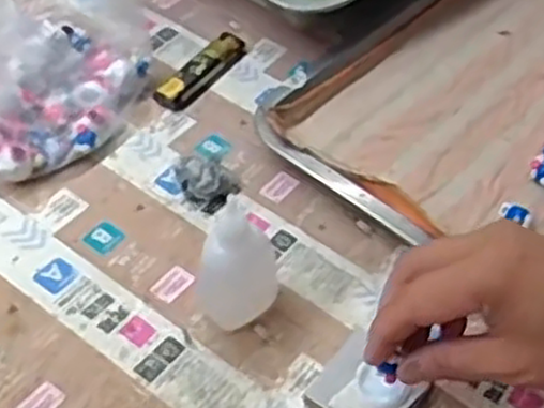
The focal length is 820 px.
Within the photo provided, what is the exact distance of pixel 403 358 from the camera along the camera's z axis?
1.263ft

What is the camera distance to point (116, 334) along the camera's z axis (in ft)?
1.487

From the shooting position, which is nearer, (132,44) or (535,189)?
(535,189)

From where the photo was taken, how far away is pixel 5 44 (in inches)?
21.28

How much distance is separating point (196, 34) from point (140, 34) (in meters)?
0.050

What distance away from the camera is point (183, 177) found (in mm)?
510

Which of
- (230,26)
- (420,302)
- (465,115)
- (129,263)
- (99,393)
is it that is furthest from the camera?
(230,26)

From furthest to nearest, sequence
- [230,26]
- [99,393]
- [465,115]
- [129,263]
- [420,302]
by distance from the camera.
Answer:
[230,26] > [465,115] > [129,263] > [99,393] > [420,302]

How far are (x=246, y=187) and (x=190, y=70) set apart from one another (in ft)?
0.348

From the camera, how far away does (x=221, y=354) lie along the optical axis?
44.4 centimetres

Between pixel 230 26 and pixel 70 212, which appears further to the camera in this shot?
pixel 230 26

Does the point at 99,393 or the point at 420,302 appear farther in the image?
the point at 99,393

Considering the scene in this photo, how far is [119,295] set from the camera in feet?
1.545

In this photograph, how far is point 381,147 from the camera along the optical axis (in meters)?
0.533

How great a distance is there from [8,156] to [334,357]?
23.4 centimetres

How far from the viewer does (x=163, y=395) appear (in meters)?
0.429

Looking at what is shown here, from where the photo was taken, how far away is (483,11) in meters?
0.614

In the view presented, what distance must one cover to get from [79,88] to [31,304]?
157mm

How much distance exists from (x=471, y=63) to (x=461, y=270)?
0.913 ft

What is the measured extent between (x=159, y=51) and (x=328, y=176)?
186mm

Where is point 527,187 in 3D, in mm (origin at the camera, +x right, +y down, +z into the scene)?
(162, -10, 507)

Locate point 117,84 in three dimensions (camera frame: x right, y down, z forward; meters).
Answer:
(-0.101, -0.078, 0.554)

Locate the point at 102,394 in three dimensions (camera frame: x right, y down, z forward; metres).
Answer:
(-0.087, 0.098, 0.430)
